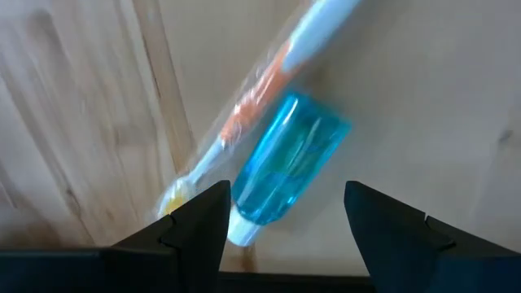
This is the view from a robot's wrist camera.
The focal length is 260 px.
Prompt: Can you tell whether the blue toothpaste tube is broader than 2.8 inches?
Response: No

